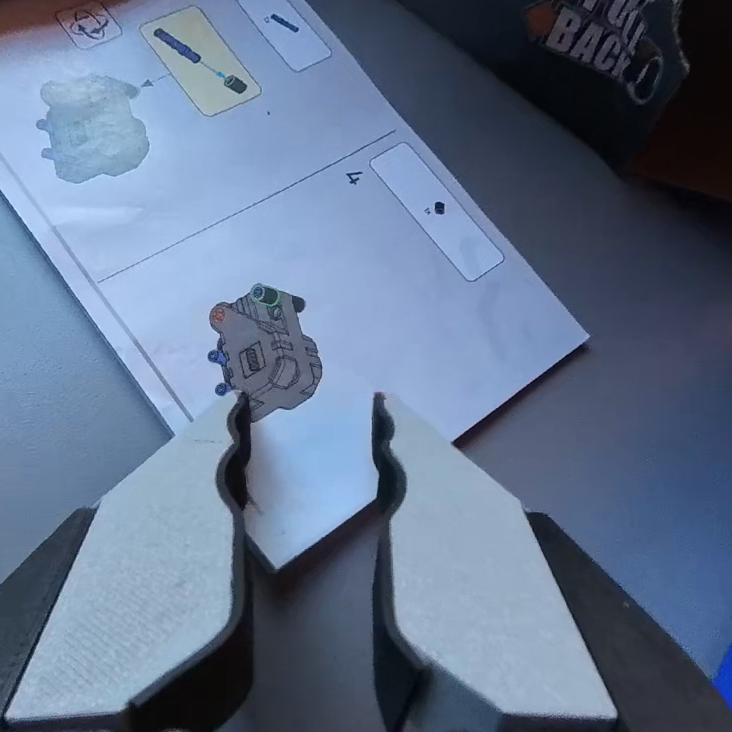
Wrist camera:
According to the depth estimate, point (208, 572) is 8 cm from the camera.
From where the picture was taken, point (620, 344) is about 19 cm away.
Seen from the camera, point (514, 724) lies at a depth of 6 cm.
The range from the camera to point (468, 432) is 17 cm.
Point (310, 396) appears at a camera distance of 16 cm.
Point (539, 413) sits 18 cm from the camera.
